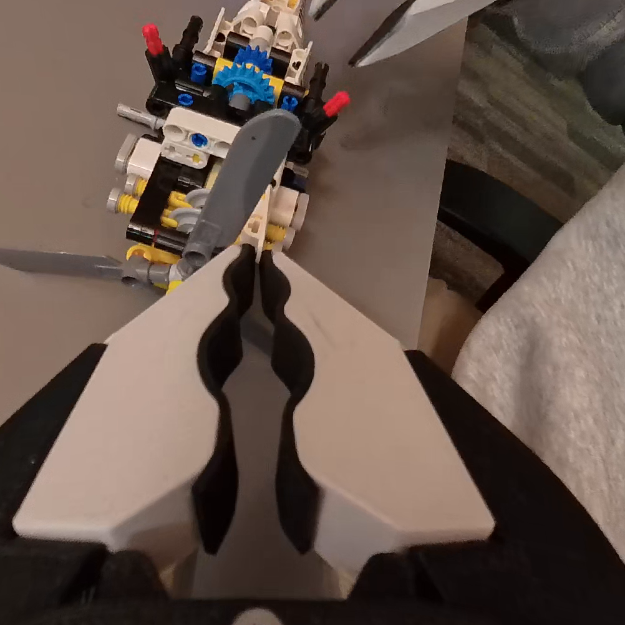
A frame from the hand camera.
Q: I'd like the distance from the camera to the point at column 169, row 568. Use m. Number only.
A: 0.070
Q: Does the point at column 431, row 367 lie beyond 0.051 m of the camera?
A: Yes.
Q: Need to know the nearer one: the point at column 506, row 431 or the point at column 155, row 48.
A: point at column 506, row 431
Q: quick q: the point at column 236, row 392 under 0.08 m from the cam?
A: No.
Q: Which is the far one, the point at column 329, row 546 or the point at column 469, row 202?
A: point at column 469, row 202
